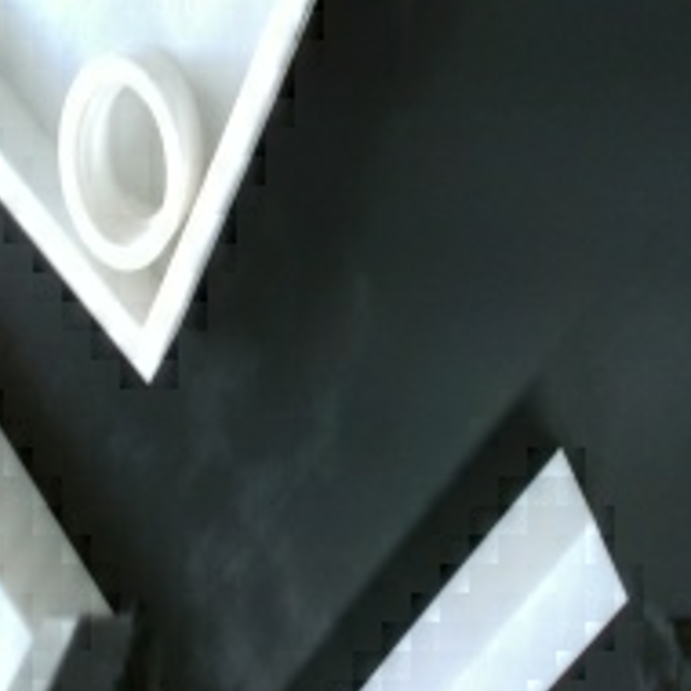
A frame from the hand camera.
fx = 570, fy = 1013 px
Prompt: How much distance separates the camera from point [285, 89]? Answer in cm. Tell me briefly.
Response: Point [285, 89] appears at a camera distance of 17.9 centimeters.

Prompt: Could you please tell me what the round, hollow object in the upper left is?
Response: It looks like a plain white ring or short tube, though its exact purpose isn't clear.

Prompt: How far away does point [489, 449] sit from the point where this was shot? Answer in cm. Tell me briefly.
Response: Looking through the camera, point [489, 449] is about 20.1 centimeters away.

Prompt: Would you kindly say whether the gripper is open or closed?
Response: Can't tell; the gripper isn't clearly visible.

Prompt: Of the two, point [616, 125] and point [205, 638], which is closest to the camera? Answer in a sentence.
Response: Of point [616, 125] and point [205, 638], the camera is closer to point [616, 125].

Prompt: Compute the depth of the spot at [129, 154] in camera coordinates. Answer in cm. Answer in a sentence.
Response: The spot at [129, 154] lies at roughly 18.0 centimeters from the camera.

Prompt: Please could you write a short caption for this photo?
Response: White objects on a dark surface

